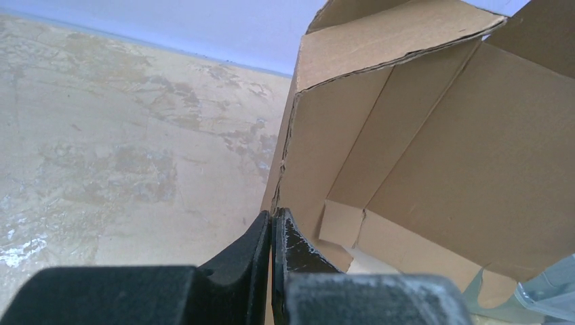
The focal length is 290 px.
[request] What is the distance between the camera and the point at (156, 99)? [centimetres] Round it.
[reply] roughly 44 cm
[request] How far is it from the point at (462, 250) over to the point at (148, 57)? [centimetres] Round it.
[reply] roughly 55 cm
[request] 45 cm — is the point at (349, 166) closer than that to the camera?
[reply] yes
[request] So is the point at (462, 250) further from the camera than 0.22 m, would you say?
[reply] yes
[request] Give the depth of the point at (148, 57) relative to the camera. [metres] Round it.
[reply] roughly 0.48 m
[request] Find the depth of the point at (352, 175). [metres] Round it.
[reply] roughly 0.35 m
